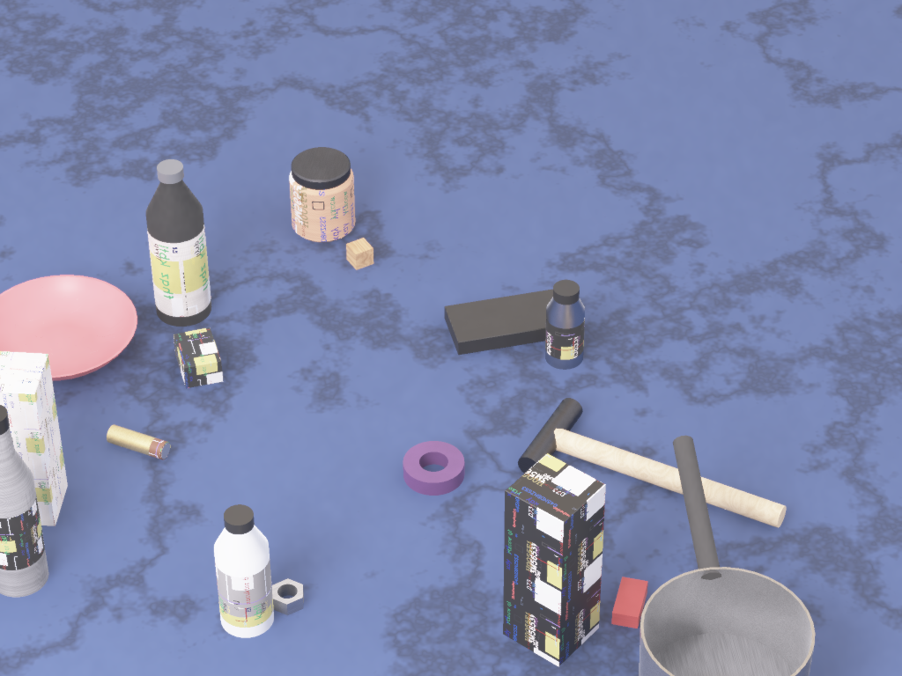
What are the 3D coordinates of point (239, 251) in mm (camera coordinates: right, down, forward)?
(-260, -106, 2999)

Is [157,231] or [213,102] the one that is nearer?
[157,231]

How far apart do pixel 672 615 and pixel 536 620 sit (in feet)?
0.454

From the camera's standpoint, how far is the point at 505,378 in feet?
9.238

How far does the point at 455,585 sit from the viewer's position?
2563 millimetres

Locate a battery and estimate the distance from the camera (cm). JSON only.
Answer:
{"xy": [138, 442], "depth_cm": 270.9}

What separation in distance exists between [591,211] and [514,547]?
745mm

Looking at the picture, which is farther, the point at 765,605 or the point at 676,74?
the point at 676,74

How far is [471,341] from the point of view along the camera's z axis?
2838 millimetres

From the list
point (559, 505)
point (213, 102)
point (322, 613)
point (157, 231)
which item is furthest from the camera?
point (213, 102)

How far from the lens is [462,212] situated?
305.6cm

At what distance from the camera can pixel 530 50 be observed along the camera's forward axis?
333.4cm

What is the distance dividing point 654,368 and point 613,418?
10.1 centimetres

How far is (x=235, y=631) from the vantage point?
2506mm

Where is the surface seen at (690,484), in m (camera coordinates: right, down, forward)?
(0.246, 0.151, 2.515)

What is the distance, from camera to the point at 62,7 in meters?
3.424

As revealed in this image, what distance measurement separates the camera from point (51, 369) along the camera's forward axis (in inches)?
111.26

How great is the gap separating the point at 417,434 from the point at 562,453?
0.165 metres
